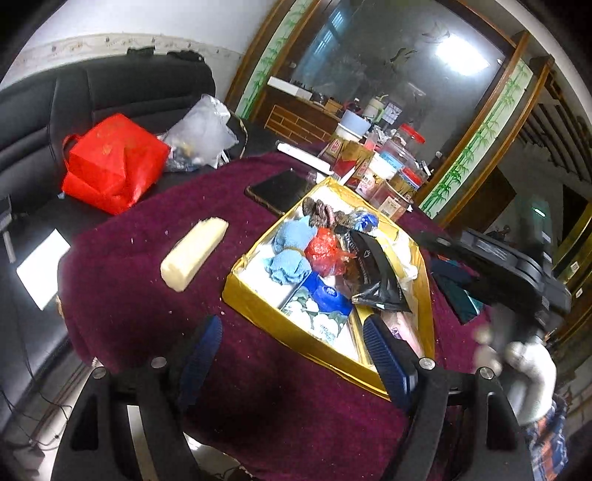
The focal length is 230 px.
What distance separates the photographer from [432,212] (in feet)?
4.555

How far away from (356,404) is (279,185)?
1.063 ft

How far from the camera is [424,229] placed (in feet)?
2.140

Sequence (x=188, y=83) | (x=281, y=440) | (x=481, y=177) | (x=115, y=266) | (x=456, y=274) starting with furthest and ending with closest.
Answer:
(x=481, y=177), (x=188, y=83), (x=456, y=274), (x=115, y=266), (x=281, y=440)

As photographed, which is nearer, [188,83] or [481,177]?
[188,83]

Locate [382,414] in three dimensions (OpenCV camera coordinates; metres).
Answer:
(0.087, 0.155, 0.168)

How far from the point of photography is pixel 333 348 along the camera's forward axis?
6.22 inches

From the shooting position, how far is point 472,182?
42.47 inches

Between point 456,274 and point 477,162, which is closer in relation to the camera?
point 456,274

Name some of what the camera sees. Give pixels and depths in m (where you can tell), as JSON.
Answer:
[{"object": "red plastic bag", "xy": [326, 252], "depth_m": 0.245}, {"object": "gold box", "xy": [259, 307], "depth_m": 0.162}, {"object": "blue tissue pack", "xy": [322, 307], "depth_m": 0.195}, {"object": "clear plastic bag", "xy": [202, 130]}, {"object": "phone", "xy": [278, 189], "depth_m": 0.347}, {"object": "cream foam block", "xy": [194, 254], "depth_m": 0.179}]

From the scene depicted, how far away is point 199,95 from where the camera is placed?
980mm

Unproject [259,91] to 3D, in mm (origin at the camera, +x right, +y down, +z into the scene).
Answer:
(-228, -1128, 1264)

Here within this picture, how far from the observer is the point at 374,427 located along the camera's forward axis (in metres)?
0.156

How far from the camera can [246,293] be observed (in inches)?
6.28

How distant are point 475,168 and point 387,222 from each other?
1.353 metres

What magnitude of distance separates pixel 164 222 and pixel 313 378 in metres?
0.204

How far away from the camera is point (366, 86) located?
3.718ft

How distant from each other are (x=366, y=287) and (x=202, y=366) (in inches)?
6.66
